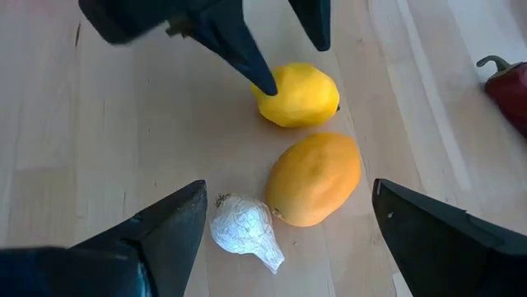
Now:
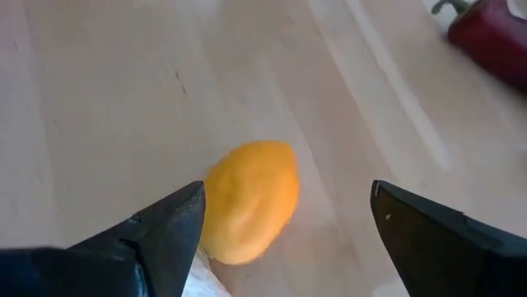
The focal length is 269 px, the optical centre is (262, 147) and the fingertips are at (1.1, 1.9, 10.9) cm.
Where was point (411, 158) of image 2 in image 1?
[440, 177]
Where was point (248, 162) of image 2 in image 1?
[332, 144]
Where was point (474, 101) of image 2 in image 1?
[496, 144]
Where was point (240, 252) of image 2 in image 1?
[313, 215]
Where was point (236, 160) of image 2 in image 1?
[324, 140]
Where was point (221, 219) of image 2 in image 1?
[306, 185]
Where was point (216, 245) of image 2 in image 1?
[295, 205]
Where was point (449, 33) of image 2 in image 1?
[486, 85]
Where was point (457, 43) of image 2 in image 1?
[492, 94]
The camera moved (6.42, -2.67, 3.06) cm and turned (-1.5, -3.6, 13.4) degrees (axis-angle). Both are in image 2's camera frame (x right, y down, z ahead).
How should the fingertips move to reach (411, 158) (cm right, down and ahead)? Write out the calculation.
Same point in image 1: (440, 177)
Lens distortion: small
Corrected for the turn = (440, 177) rotated by (1.5, 3.6, -13.4) degrees = (467, 125)
Shift in x = 467 − 411 = 56 px
Pixels from centre = 467 − 262 = 205 px
Depth = (focal length × move right − pixels from centre × move ahead) ÷ shift = (269 × 6.42 − 205 × 3.06) ÷ 56 = (1726.98 − 627.3) ÷ 56 = 1099.68 ÷ 56 = 19.6 cm
Right of the camera = (x − centre x) × depth ÷ focal length = (411 − 262) × 19.6 ÷ 269 = 10.9 cm
Down from the camera = (y − centre y) × depth ÷ focal length = (158 − 147) × 19.6 ÷ 269 = 0.8 cm
From the fingertips = (right, down, depth) − fingertips = (10.9, 0.8, 19.6) − (1.1, 1.9, 10.9) = (9.8, -1.1, 8.7) cm
Between the fingers? no
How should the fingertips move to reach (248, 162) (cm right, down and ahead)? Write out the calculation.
Same point in image 1: (332, 144)
Lens distortion: small
Corrected for the turn = (332, 144) rotated by (1.5, 3.6, -13.4) degrees = (347, 118)
Shift in x = 347 − 248 = 99 px
Pixels from centre = 347 − 262 = 85 px
Depth = (focal length × move right − pixels from centre × move ahead) ÷ shift = (269 × 6.42 − 85 × 3.06) ÷ 99 = (1726.98 − 260.1) ÷ 99 = 1466.88 ÷ 99 = 14.8 cm
Right of the camera = (x − centre x) × depth ÷ focal length = (248 − 262) × 14.8 ÷ 269 = -0.8 cm
Down from the camera = (y − centre y) × depth ÷ focal length = (162 − 147) × 14.8 ÷ 269 = 0.8 cm
From the fingertips = (right, down, depth) − fingertips = (-0.8, 0.8, 14.8) − (1.1, 1.9, 10.9) = (-1.9, -1.1, 3.9) cm
Between the fingers? no
